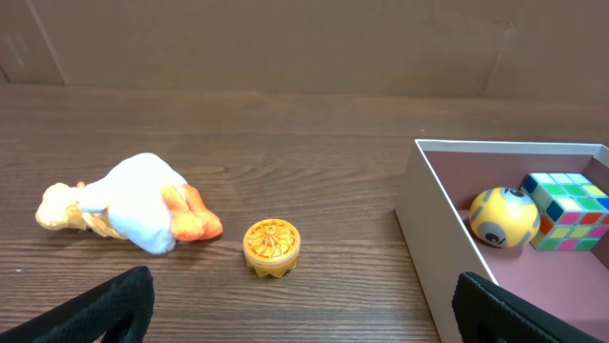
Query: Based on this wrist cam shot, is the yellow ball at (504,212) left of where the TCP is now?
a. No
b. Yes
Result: a
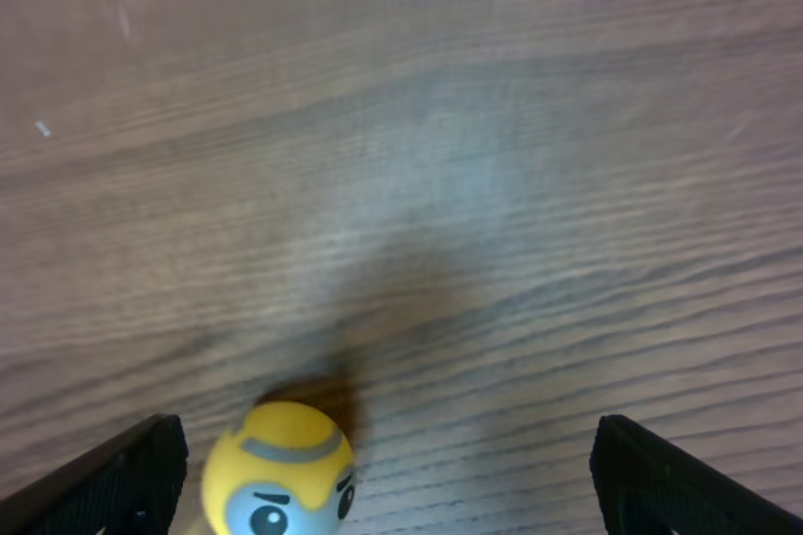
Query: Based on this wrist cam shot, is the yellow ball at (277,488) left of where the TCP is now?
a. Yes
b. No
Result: a
